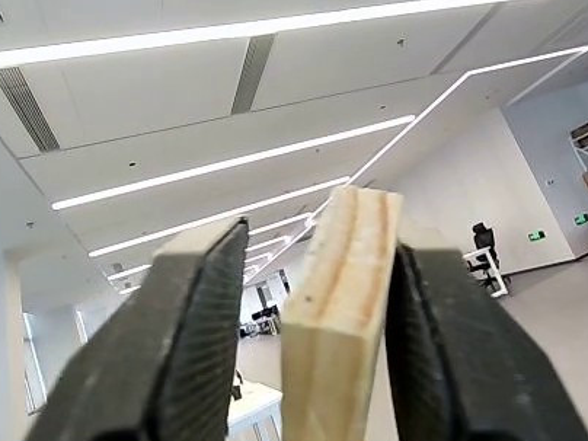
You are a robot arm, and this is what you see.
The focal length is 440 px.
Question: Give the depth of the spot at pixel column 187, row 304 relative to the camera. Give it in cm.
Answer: 7.7 cm

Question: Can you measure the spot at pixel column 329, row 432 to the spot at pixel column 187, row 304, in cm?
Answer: 3.4 cm

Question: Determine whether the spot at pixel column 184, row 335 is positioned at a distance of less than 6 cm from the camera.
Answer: No

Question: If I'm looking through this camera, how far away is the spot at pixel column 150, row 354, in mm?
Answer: 68 mm

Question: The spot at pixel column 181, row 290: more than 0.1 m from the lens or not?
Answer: No

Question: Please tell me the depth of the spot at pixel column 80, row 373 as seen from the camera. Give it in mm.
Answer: 64 mm

